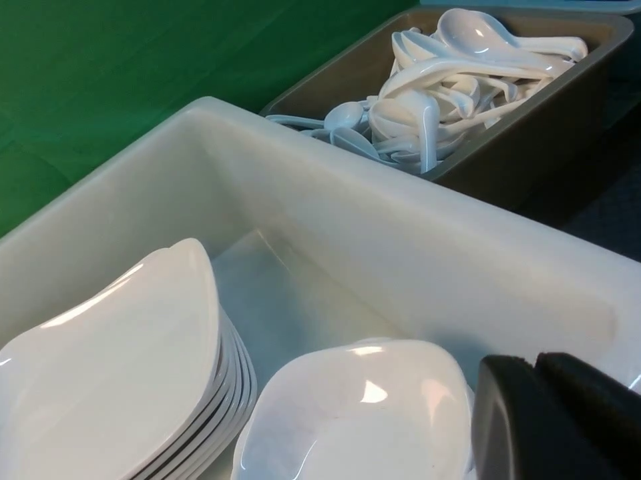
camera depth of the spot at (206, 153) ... 596 millimeters
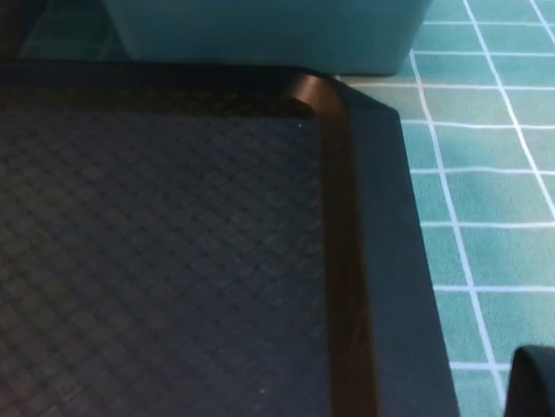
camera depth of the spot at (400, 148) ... 307 millimeters
